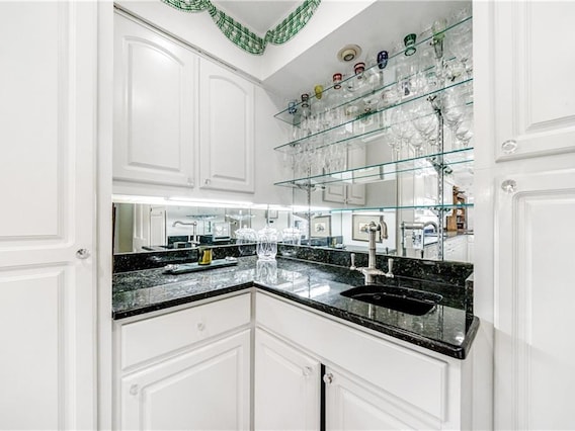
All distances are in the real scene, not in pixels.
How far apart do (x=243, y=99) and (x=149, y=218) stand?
0.99m

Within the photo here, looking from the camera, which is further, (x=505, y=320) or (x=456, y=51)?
(x=456, y=51)

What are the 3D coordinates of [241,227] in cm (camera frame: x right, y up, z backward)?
(-37, -9, -194)

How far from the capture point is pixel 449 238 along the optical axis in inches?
47.0

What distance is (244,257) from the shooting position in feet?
6.34

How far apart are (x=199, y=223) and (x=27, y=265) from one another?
1.03 metres

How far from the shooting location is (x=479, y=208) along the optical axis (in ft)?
2.56

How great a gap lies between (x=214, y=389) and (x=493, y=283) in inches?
45.5

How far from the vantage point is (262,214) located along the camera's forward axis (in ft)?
6.77

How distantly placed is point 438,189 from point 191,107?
4.62 feet

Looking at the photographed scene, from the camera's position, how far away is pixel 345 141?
5.34ft

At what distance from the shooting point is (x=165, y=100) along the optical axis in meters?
1.31

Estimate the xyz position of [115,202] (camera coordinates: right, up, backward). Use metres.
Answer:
(-0.97, 0.07, -1.37)

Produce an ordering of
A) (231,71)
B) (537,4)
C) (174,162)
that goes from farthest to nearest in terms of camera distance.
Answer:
1. (231,71)
2. (174,162)
3. (537,4)

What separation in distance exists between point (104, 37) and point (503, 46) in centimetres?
127

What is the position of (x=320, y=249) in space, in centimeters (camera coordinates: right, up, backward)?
(22, -23, -168)

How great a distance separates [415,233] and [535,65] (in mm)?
809

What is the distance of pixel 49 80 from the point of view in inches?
28.7

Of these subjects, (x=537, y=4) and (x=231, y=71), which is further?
(x=231, y=71)

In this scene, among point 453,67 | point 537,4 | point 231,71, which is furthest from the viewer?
point 231,71

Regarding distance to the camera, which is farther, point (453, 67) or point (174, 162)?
point (174, 162)

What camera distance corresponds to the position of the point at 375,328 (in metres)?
0.76

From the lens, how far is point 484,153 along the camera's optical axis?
0.76m
